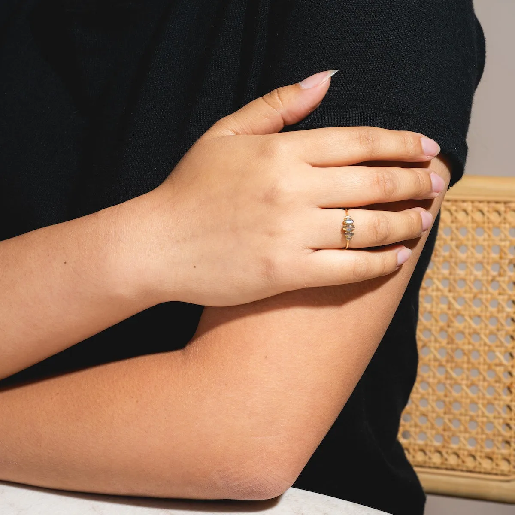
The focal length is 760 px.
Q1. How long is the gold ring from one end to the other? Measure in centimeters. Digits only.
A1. 2.0

